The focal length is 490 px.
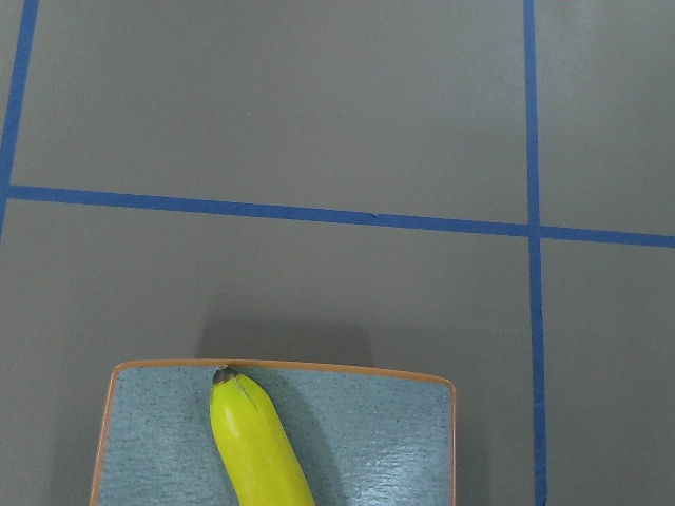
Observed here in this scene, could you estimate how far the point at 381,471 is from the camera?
30.4cm

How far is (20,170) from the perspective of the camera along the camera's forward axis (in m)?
0.352

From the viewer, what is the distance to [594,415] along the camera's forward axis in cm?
38.8

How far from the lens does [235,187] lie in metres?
0.373

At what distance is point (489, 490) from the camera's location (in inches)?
14.45

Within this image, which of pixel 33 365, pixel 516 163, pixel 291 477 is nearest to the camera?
pixel 291 477

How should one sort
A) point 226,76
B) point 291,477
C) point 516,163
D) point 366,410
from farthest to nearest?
point 516,163
point 226,76
point 366,410
point 291,477

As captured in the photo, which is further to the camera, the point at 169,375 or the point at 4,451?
the point at 4,451

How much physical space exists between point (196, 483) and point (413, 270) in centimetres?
21.1

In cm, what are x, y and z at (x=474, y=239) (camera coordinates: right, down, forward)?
(11.0, -1.2, 39.5)

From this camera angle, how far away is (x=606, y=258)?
1.345 ft

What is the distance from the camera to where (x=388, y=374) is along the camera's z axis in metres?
0.308

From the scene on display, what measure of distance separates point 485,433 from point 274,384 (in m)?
0.177

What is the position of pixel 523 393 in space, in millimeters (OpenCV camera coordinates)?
(145, 108, 382)

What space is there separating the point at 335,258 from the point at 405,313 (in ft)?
0.224

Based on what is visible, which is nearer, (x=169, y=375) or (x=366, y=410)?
(x=169, y=375)

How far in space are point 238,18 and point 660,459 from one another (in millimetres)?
491

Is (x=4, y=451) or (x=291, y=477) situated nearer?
(x=291, y=477)

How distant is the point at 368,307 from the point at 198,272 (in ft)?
0.424

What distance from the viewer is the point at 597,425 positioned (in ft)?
1.270

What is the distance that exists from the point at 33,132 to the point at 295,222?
0.203 meters

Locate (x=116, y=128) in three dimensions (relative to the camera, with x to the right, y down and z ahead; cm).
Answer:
(-16.5, -9.5, 36.6)

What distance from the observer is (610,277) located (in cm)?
40.8
